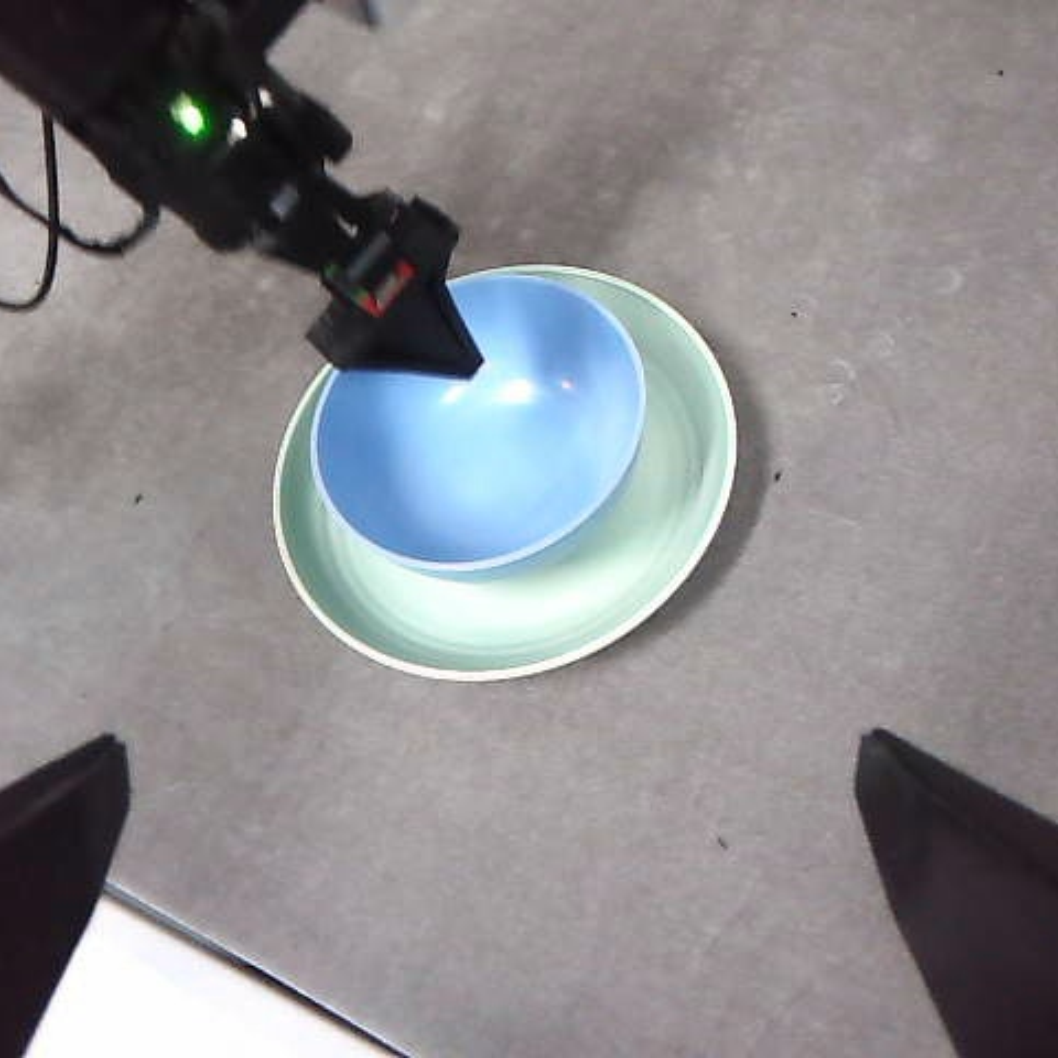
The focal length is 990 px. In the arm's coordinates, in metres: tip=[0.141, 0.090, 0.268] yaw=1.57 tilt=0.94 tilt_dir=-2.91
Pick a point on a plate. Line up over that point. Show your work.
Plate: at (677, 474)
Going straight down, the gripper lands at: (712, 989)
Gap right in the picture ~ 0.008 m, after correcting for the viewing angle (in raw pixels, the point is left of the landing spot)
Gap up in the picture ~ 0.195 m
Picture right, in the arm's axes = (cos(yaw), sin(yaw)) = (cos(1.57), sin(1.57)) = (0.001, 1.000)
Picture up, in the arm's axes = (-sin(yaw), cos(yaw)) = (-1.000, 0.001)
Move = gap right * picture right + gap up * picture up = 0.008 * (0.001, 1.000) + 0.195 * (-1.000, 0.001) = (-0.195, 0.008) m
Target = tip + move = (0.141, 0.090) + (-0.195, 0.008) = (-0.054, 0.098) m
Distance to move = sqrt((-0.195)**2 + 0.008**2) = 0.195 m
Already lined up (within 0.02 m)? 0.195 >= 0.02, so no
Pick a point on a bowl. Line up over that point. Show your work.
Bowl: at (474, 439)
Going straight down, the gripper lands at: (712, 989)
Gap right in the picture ~ -0.080 m
Gap up in the picture ~ 0.226 m
Picture right, in the arm's axes = (cos(yaw), sin(yaw)) = (cos(1.57), sin(1.57)) = (0.001, 1.000)
Picture up, in the arm's axes = (-sin(yaw), cos(yaw)) = (-1.000, 0.001)
Move = gap right * picture right + gap up * picture up = -0.080 * (0.001, 1.000) + 0.226 * (-1.000, 0.001) = (-0.226, -0.080) m
Target = tip + move = (0.141, 0.090) + (-0.226, -0.080) = (-0.085, 0.010) m
Distance to move = sqrt((-0.226)**2 + (-0.080)**2) = 0.240 m
Already lined up (within 0.02 m)? 0.240 >= 0.02, so no
